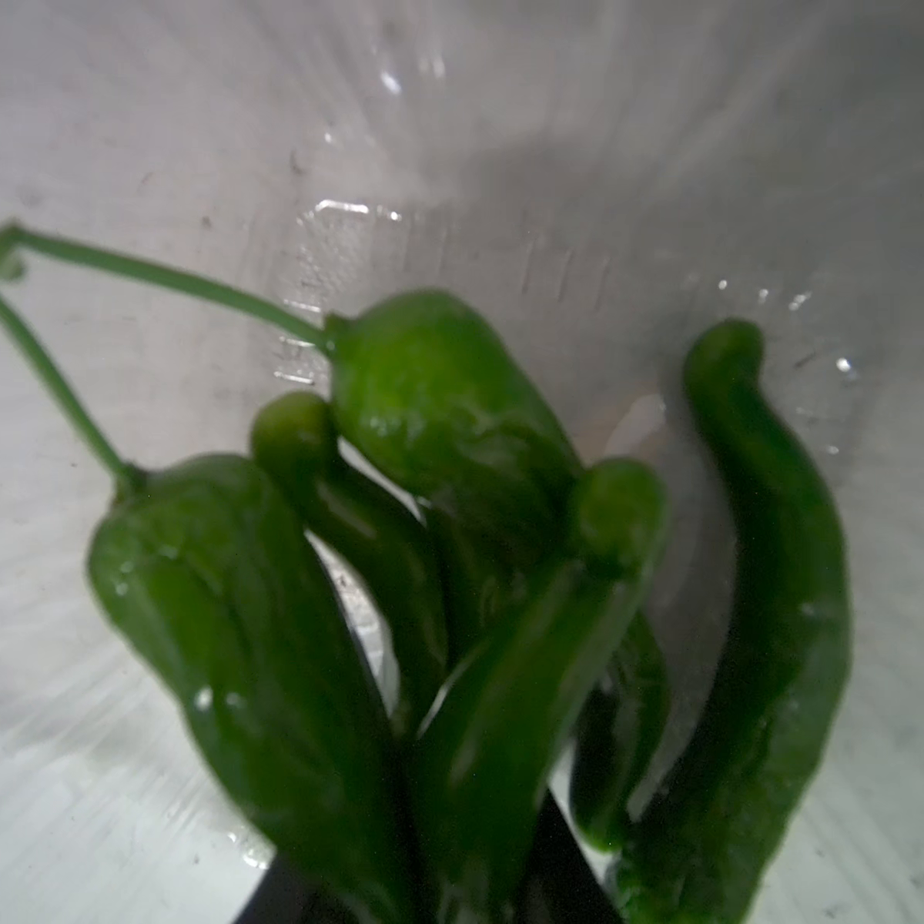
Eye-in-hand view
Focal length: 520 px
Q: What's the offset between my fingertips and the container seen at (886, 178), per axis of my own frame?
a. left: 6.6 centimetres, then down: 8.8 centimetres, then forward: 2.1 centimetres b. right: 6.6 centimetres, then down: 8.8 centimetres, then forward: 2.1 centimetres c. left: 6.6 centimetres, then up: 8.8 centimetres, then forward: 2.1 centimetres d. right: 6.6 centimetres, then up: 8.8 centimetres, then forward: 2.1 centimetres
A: d
